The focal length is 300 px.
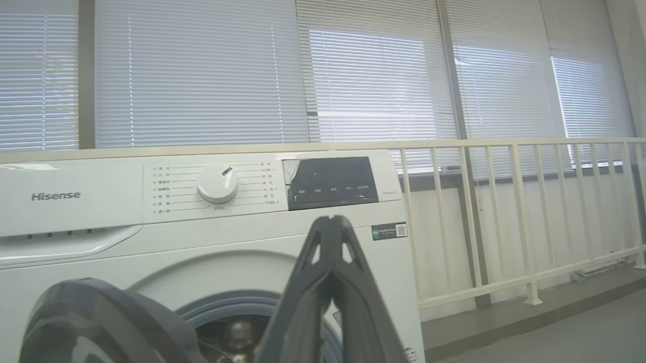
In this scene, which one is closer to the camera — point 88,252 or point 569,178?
point 88,252

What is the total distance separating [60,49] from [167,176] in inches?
41.69

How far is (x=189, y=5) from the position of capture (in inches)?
45.94

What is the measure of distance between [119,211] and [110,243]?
3.8 cm

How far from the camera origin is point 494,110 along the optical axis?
1490 millimetres

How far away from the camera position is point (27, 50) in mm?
1005

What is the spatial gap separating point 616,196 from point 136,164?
2267 millimetres

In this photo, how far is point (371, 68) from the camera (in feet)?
4.40

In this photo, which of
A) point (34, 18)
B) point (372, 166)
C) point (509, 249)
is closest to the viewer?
point (372, 166)

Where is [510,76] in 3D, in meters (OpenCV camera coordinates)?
(1.012, -0.570, 1.528)

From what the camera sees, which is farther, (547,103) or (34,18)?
(547,103)

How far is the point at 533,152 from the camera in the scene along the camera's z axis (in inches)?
56.93

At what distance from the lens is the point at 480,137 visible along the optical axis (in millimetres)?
1460

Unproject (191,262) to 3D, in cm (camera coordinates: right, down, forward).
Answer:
(-16.9, 10.5, 39.6)

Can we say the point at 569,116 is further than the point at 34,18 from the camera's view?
Yes

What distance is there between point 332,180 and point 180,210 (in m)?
0.21

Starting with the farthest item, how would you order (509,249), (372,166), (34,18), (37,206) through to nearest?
(509,249), (34,18), (372,166), (37,206)

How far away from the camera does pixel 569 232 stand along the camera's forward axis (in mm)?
1476

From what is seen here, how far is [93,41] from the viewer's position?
1.07 m

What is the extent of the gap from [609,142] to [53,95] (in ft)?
8.49

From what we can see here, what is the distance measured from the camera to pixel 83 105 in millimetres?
1044

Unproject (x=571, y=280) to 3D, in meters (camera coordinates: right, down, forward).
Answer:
(1.328, 0.533, 1.512)

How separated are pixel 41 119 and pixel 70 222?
0.95 meters
